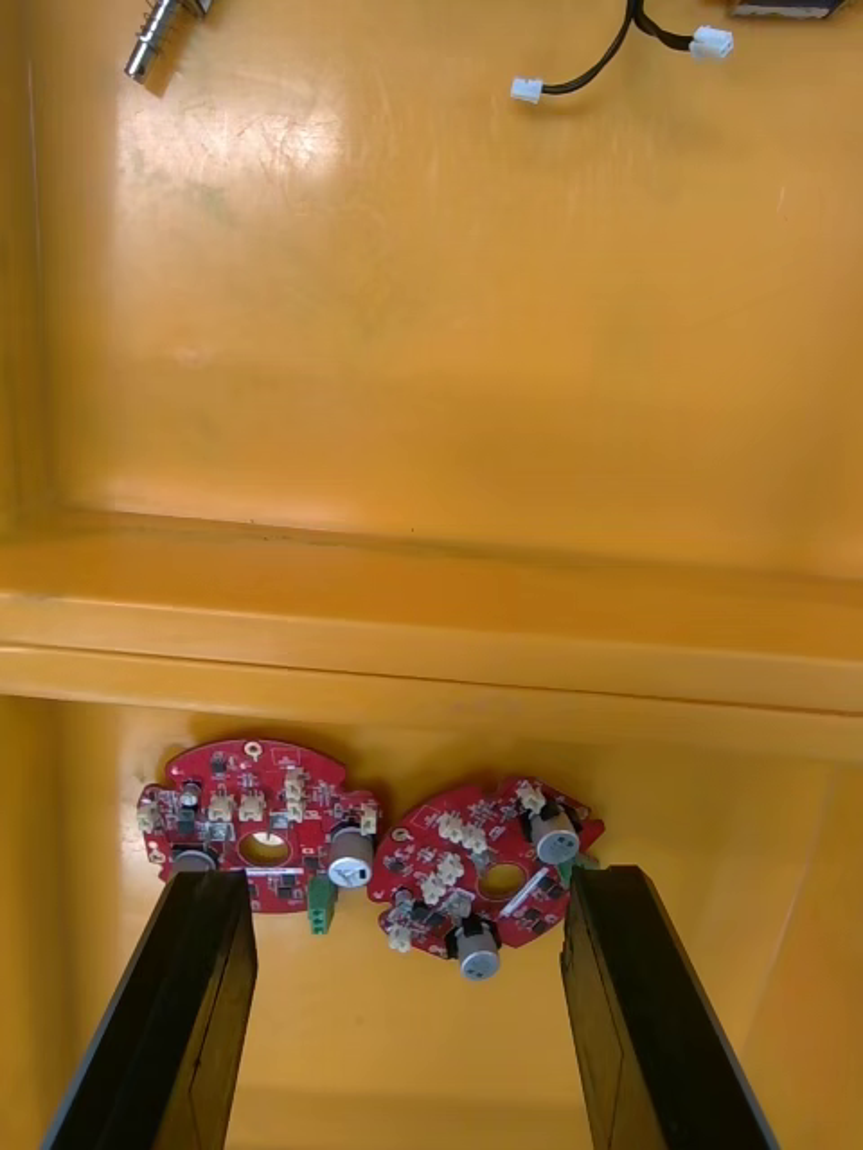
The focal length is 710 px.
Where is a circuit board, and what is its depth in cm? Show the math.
Position in the image: (279, 816)
Edge pixels: (146, 785), (330, 845)
Size in the image = √((330 - 146)² + (845 - 785)²) = 194 px
Real size ≈ 7.2 cm
Depth = focal length × real size / size in the image = 710 × 7.2 / 194 = 26.4 cm
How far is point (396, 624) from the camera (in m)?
0.185
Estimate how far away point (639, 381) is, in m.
0.229
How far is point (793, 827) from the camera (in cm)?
27.9
